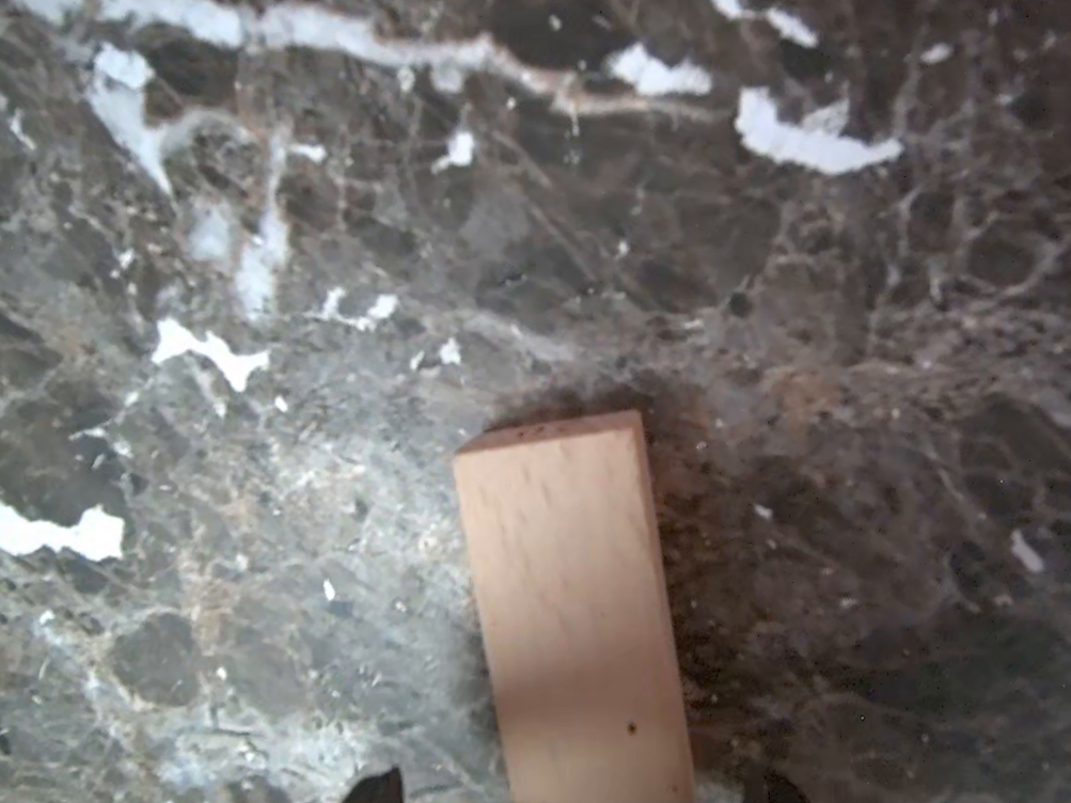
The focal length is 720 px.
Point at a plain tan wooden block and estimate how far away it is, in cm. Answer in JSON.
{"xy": [556, 485], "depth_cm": 9.3}
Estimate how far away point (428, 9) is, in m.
0.101
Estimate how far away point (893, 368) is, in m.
0.098
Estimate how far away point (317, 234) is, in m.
0.108
